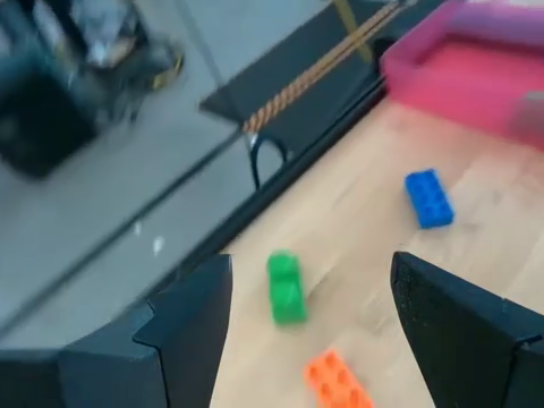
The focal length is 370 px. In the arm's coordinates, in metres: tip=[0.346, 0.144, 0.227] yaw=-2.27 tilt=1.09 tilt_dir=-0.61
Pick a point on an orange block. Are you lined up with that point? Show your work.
Orange block: pixel (333, 383)
Spot straight below the gripper: below the image
Error right in the image: about -0.004 m
Error up in the image: about 0.030 m
Image right, in the arm's axes = (cos(yaw), sin(yaw)) = (cos(-2.27), sin(-2.27)) = (-0.644, -0.765)
Image up, in the arm's axes = (-sin(yaw), cos(yaw)) = (0.765, -0.644)
Move = error right * image right + error up * image up = -0.004 * (-0.644, -0.765) + 0.030 * (0.765, -0.644) = (0.026, -0.016) m
Target = tip + move = (0.346, 0.144) + (0.026, -0.016) = (0.372, 0.128) m
Length of the move = sqrt(0.026^2 + (-0.016)^2) = 0.031 m
Lined up (within 0.02 m)? 0.031 >= 0.02, so no
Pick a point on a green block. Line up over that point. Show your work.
Green block: pixel (288, 300)
Spot straight below the gripper: below the image
Error right in the image: about -0.037 m
Error up in the image: about 0.100 m
Image right, in the arm's axes = (cos(yaw), sin(yaw)) = (cos(-2.27), sin(-2.27)) = (-0.644, -0.765)
Image up, in the arm's axes = (-sin(yaw), cos(yaw)) = (0.765, -0.644)
Move = error right * image right + error up * image up = -0.037 * (-0.644, -0.765) + 0.100 * (0.765, -0.644) = (0.100, -0.036) m
Target = tip + move = (0.346, 0.144) + (0.100, -0.036) = (0.446, 0.108) m
Length of the move = sqrt(0.100^2 + (-0.036)^2) = 0.106 m
Lined up before moving (within 0.02 m)? 0.106 >= 0.02, so no
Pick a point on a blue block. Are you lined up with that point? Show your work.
Blue block: pixel (428, 200)
Spot straight below the gripper: below the image
Error right in the image: about 0.112 m
Error up in the image: about 0.200 m
Image right, in the arm's axes = (cos(yaw), sin(yaw)) = (cos(-2.27), sin(-2.27)) = (-0.644, -0.765)
Image up, in the arm's axes = (-sin(yaw), cos(yaw)) = (0.765, -0.644)
Move = error right * image right + error up * image up = 0.112 * (-0.644, -0.765) + 0.200 * (0.765, -0.644) = (0.081, -0.214) m
Target = tip + move = (0.346, 0.144) + (0.081, -0.214) = (0.427, -0.070) m
Length of the move = sqrt(0.081^2 + (-0.214)^2) = 0.229 m
Lined up (within 0.02 m)? 0.229 >= 0.02, so no
